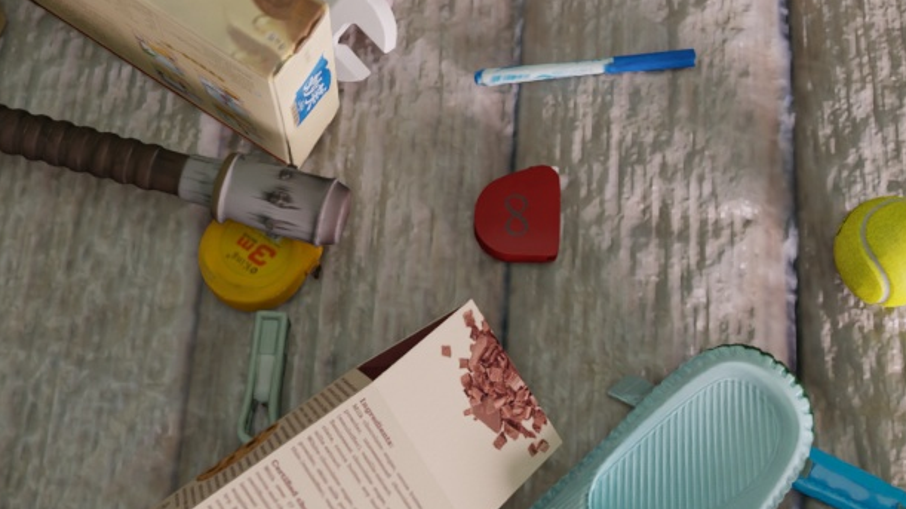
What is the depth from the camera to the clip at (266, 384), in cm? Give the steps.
Edge pixels: (266, 310), (246, 441)
Real size across the view ≈ 7.4 cm
Size in the image = √((266 − 246)² + (441 − 310)²) = 133 px
Focal length ≈ 1360 px
Distance = focal length × real size / size in the image = 1360 × 7.4 / 133 = 75.7 cm
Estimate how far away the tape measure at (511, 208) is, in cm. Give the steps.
Edge pixels: (533, 165), (533, 263)
Real size across the view ≈ 5.9 cm
Size in the image = 263 − 165 = 98 px
Distance = focal length × real size / size in the image = 1360 × 5.9 / 98 = 81.9 cm
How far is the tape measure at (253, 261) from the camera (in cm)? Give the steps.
Edge pixels: (201, 235), (318, 269)
Real size across the view ≈ 7.0 cm
Size in the image = √((318 − 201)² + (269 − 235)²) = 122 px
Distance = focal length × real size / size in the image = 1360 × 7.0 / 122 = 78.0 cm
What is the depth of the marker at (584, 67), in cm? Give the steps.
Edge pixels: (474, 79), (696, 57)
Real size across the view ≈ 14.1 cm
Size in the image = √((696 − 474)² + (79 − 57)²) = 223 px
Distance = focal length × real size / size in the image = 1360 × 14.1 / 223 = 86.0 cm
